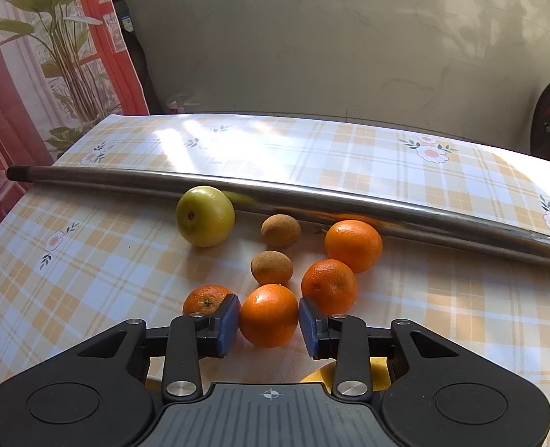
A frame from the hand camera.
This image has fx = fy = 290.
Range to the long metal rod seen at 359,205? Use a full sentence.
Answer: From where the picture was taken, the long metal rod seen at 359,205 is about 22.7 cm away.
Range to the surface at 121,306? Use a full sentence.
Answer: From where the picture was taken, the surface at 121,306 is about 22.0 cm away.
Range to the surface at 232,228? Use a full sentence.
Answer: From where the picture was taken, the surface at 232,228 is about 26.4 cm away.
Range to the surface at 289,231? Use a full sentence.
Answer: From where the picture was taken, the surface at 289,231 is about 22.9 cm away.
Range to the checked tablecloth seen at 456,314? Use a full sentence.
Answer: From where the picture was taken, the checked tablecloth seen at 456,314 is about 17.9 cm away.
